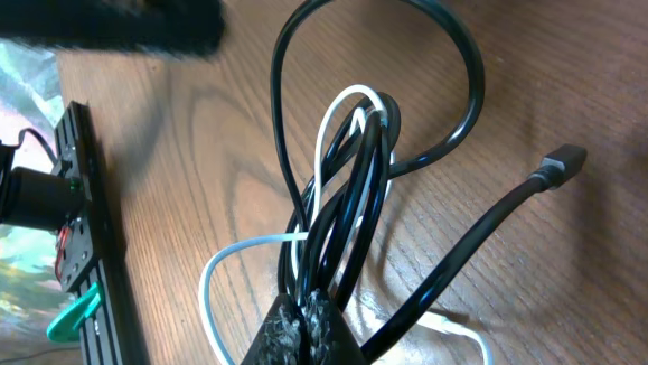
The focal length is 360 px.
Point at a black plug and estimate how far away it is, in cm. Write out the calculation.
Location: (562, 162)
Edges: (550, 153), (568, 179)
Span in the image = √((568 - 550)² + (179 - 153)²) = 32 px
Physical span ≈ 1.2 cm
Distance = focal length × physical span / span in the image = 360 × 1.2 / 32 = 13.5 cm
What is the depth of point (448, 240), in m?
0.177
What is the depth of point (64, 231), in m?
0.397
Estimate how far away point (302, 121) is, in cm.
25.7
